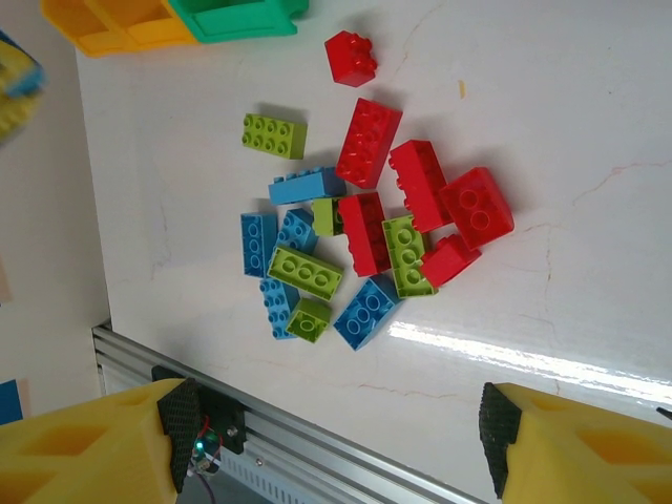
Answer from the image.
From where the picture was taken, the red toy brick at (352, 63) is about 0.302 m away.
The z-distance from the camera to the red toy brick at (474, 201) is 0.276 m.
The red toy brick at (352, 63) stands 0.031 m high.
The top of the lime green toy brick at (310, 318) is 0.035 m above the table.
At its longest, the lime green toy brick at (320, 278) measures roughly 0.064 m.
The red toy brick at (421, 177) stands 0.032 m high.
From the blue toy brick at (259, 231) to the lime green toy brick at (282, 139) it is 0.094 m.
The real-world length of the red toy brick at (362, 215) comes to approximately 0.062 m.
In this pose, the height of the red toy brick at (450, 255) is 0.032 m.
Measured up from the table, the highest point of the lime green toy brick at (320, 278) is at 0.035 m.
